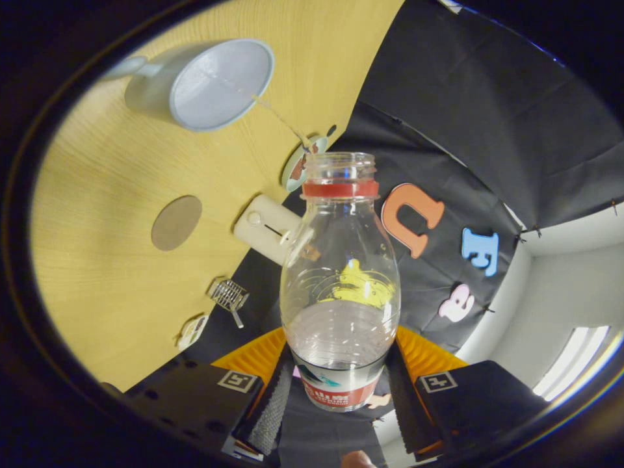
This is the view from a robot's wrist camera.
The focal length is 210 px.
Relative to the camera, the point at (467,169) is deeper than the bottle located at (339,279) by 0.863 m.
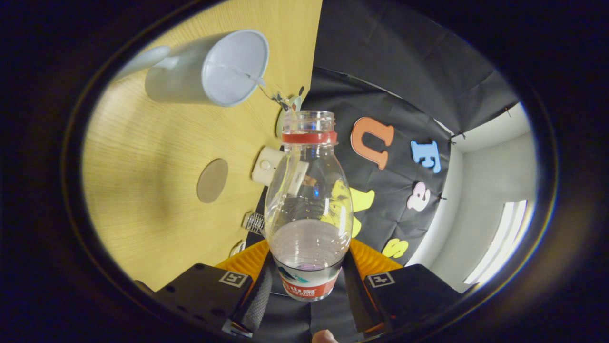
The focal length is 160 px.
Relative to the camera, the coaster located at (212,180) is deeper than the bottle located at (308,209) by 0.196 m.
